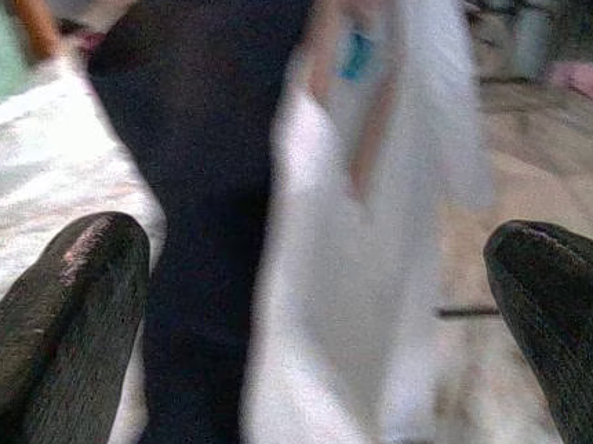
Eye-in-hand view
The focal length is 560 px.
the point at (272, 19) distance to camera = 202 millimeters
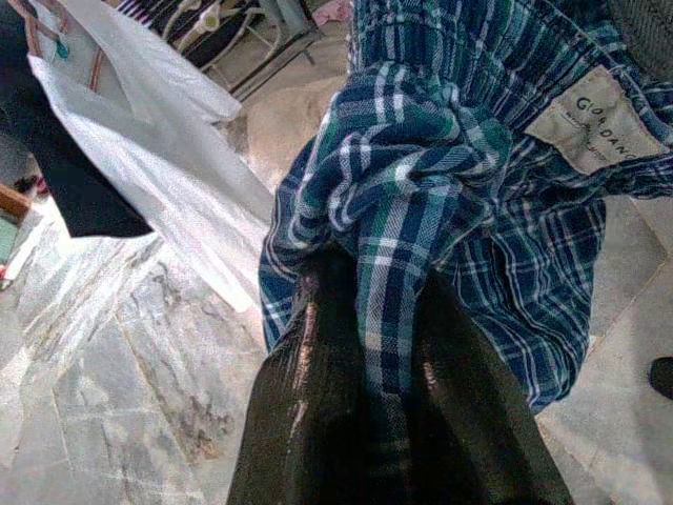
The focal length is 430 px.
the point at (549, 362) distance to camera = 138 millimeters
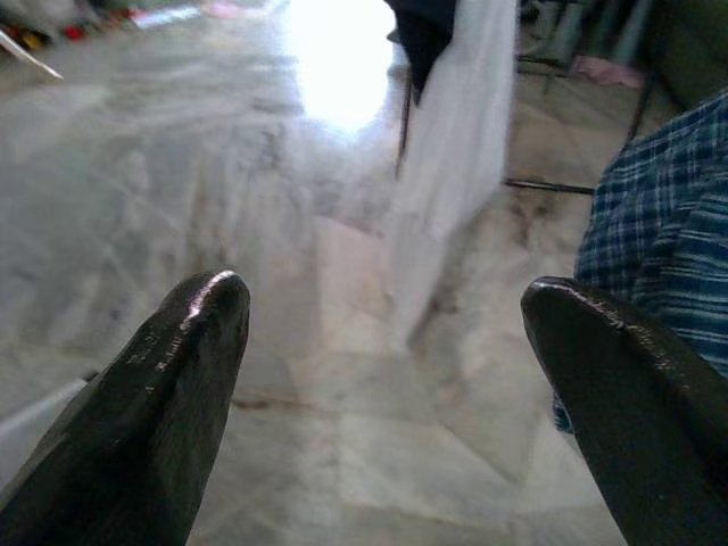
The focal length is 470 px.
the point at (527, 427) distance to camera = 837 millimeters
